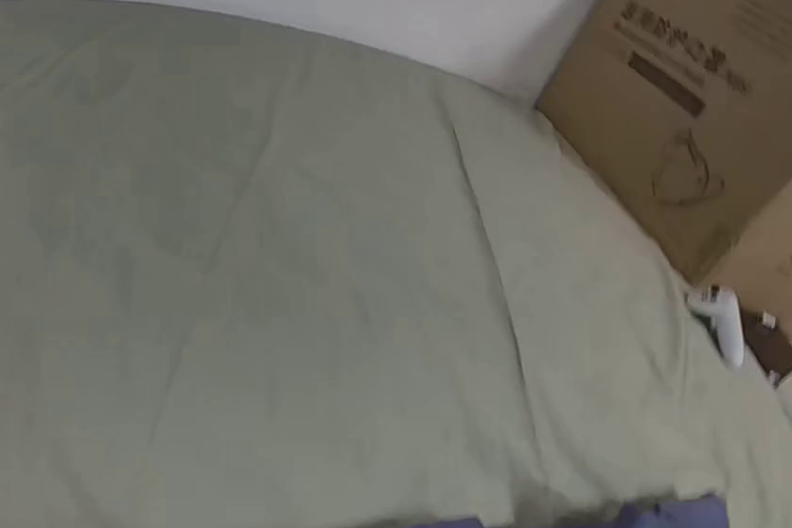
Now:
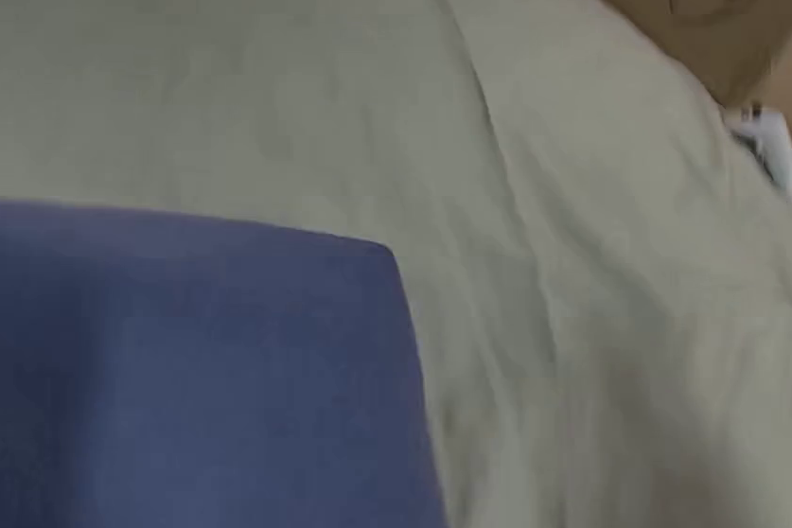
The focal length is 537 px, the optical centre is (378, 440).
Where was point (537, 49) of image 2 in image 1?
[557, 288]
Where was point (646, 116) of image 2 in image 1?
[628, 336]
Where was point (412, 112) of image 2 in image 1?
[493, 380]
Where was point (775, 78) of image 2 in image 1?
[734, 256]
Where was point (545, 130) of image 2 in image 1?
[565, 377]
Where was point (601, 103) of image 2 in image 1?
[599, 335]
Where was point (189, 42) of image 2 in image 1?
[356, 316]
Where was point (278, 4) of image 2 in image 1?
[397, 269]
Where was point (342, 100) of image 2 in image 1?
[456, 375]
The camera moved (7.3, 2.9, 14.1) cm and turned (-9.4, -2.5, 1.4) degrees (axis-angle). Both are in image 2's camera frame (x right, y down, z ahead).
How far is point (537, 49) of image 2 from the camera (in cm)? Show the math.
Match in image 1: (557, 288)
Lens distortion: too large to triangulate
Depth by eye ≈ 25.4 cm
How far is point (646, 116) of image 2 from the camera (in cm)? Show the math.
Match in image 1: (628, 336)
Lens distortion: too large to triangulate
Depth by eye ≈ 25.8 cm
